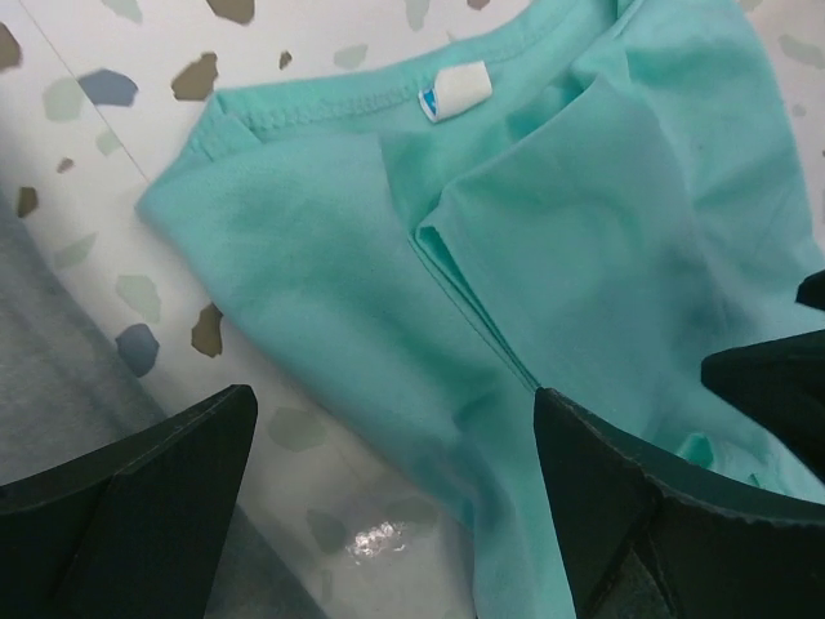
1. How far apart are the fingertips and the grey cloth at (72, 400)? [mm]
86 mm
